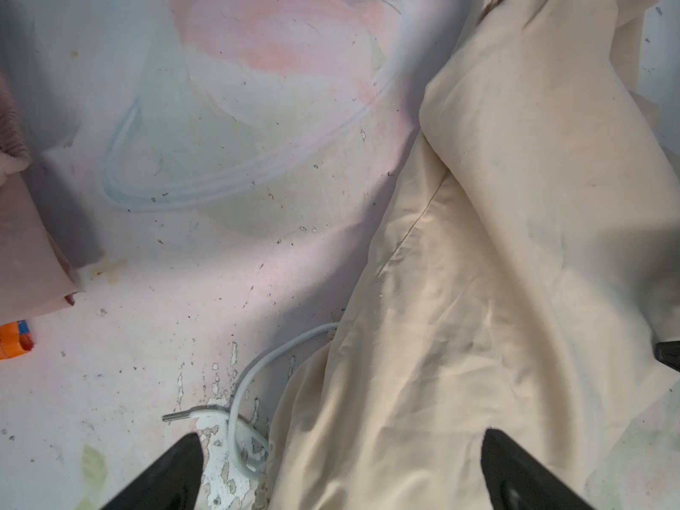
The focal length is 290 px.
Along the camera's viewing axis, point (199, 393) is 21.2 centimeters out.
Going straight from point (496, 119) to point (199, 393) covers 29.4 centimeters.
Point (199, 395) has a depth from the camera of 21.2 centimeters.
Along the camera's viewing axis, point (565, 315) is 21.1 centimeters out.
